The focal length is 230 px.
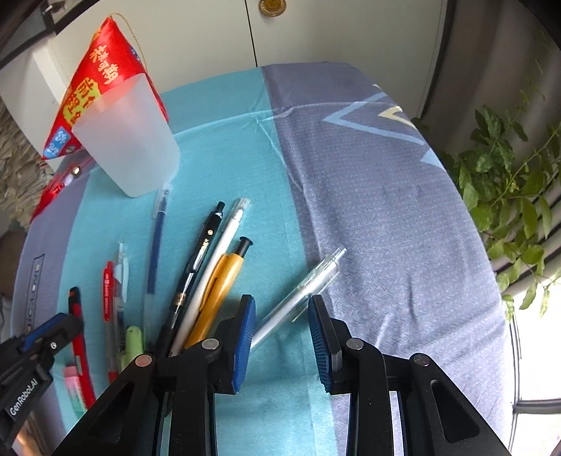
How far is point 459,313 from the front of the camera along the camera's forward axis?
10.7 cm

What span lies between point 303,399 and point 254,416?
0.03m

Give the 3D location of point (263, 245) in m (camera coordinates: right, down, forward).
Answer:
(-0.011, 0.011, 0.147)

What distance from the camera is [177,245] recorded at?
153mm

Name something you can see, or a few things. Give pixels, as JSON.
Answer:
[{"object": "clear pen", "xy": [308, 281]}, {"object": "leafy plant", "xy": [510, 168]}]

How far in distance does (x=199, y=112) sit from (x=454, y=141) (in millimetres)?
719

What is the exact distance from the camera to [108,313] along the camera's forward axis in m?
0.12

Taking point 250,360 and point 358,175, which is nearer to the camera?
point 250,360

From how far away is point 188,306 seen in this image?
0.408ft

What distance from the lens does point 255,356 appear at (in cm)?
11.1

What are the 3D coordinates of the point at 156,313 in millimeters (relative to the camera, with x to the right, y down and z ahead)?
(-83, 56, 127)

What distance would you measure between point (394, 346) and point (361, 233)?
0.07 metres

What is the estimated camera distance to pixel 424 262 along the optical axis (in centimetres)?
12.9

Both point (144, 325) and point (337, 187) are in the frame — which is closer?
point (144, 325)

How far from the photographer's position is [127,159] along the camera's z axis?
146 millimetres

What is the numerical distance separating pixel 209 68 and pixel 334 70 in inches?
13.57

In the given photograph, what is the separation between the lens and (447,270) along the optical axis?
0.12 meters

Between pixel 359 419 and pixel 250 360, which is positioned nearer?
pixel 359 419
